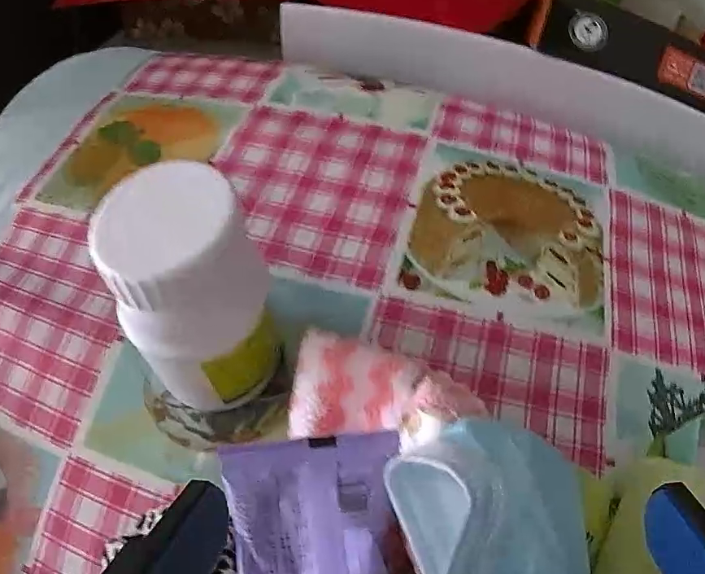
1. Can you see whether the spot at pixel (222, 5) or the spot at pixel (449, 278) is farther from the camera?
spot at pixel (222, 5)
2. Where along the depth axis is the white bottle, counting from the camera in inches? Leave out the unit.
5.3
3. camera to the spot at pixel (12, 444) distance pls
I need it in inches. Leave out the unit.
7.6
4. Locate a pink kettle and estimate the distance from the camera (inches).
no pink kettle in this image
